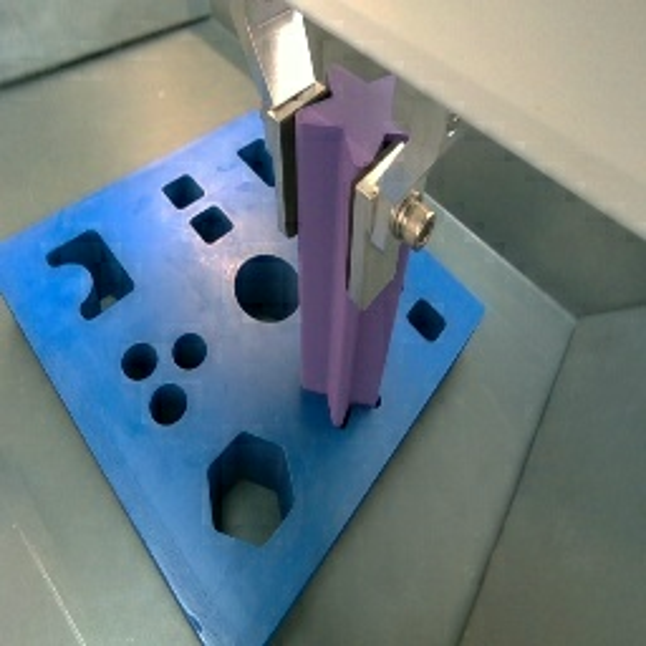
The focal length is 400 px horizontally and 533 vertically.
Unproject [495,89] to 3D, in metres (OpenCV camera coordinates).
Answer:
(0.032, -0.031, 0.068)

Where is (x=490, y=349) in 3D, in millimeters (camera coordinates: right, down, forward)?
(145, 17, 324)

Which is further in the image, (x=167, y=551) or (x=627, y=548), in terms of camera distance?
(x=627, y=548)

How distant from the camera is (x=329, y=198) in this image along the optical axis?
0.14 meters

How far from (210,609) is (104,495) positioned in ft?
0.32

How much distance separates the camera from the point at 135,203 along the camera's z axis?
26.6 cm

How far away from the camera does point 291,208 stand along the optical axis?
147 mm

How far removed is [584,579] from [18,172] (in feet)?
1.50

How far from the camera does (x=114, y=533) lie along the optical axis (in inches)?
8.54

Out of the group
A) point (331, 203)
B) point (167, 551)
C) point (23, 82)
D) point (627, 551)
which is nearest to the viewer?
point (331, 203)

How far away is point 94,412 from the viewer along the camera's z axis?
7.71 inches

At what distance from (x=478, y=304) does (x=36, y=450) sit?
290 millimetres

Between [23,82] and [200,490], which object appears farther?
[23,82]

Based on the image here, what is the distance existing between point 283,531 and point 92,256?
0.19 meters

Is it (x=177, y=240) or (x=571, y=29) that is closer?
(x=571, y=29)

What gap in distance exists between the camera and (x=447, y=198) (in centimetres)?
39.6

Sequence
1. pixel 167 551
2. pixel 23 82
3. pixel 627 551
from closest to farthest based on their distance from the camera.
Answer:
pixel 167 551 → pixel 627 551 → pixel 23 82

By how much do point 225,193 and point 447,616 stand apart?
0.25 metres

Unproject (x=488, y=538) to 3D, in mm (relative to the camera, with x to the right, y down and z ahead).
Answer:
(110, 103, 249)

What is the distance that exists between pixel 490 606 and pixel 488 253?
0.800ft

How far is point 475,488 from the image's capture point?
26.4cm

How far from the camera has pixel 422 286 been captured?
274 millimetres

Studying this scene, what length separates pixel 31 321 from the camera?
214mm
